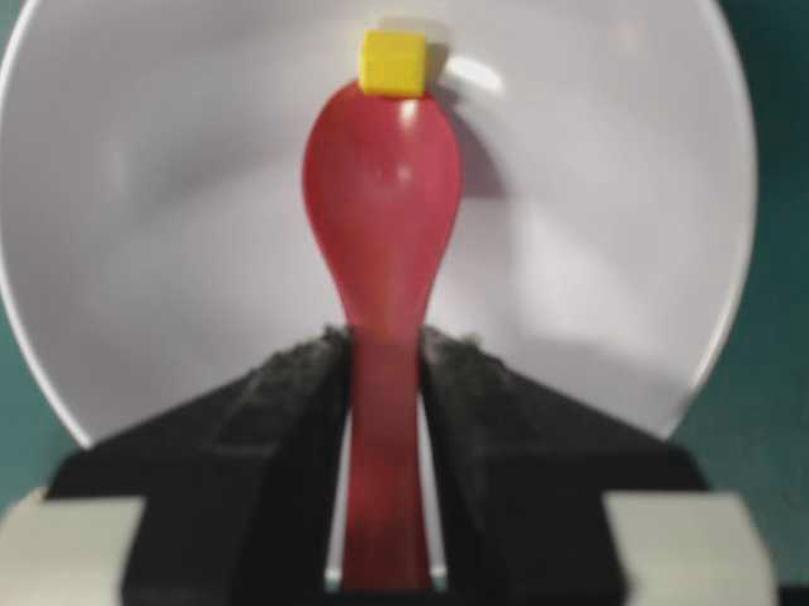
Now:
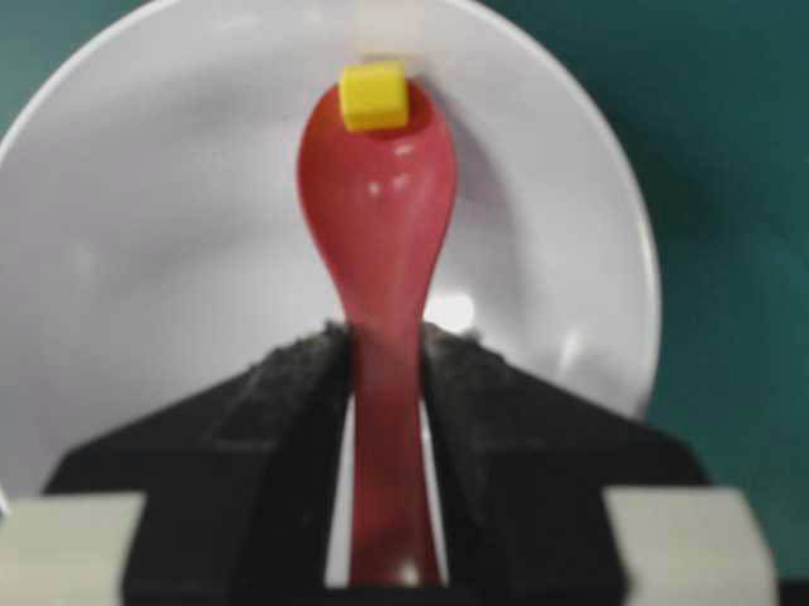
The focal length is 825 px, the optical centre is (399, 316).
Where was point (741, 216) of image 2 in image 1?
out of view
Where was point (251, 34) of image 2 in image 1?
out of view
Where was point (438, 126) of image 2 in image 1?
moved
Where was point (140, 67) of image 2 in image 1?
out of view
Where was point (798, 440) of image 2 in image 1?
out of view
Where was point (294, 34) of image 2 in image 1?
out of view
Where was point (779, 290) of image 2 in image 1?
out of view
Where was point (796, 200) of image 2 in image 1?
out of view
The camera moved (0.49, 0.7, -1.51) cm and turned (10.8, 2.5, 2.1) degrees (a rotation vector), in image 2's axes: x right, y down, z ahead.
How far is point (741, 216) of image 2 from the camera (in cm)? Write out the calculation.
Match in image 1: out of view, so can't triangulate
Estimated depth ≈ 23.7 cm
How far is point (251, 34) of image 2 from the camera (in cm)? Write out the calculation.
Match in image 1: out of view, so can't triangulate
Estimated depth ≈ 19.1 cm
